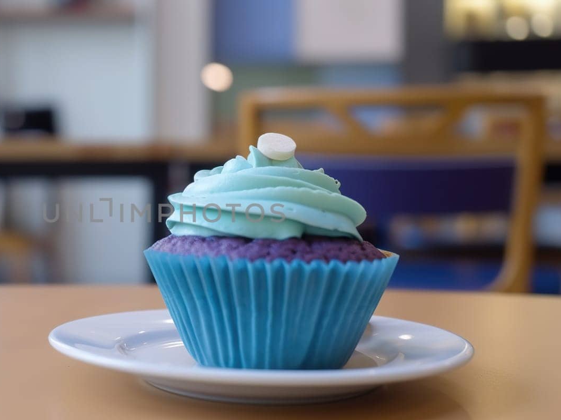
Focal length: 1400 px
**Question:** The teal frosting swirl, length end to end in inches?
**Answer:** approximately 2.4 inches

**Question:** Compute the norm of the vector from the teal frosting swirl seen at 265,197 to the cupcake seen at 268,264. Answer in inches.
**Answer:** approximately 1.3 inches

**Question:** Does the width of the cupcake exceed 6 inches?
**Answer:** no

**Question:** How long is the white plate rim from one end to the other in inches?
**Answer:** approximately 4.5 inches

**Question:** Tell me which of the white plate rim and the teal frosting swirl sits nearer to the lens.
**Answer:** the white plate rim

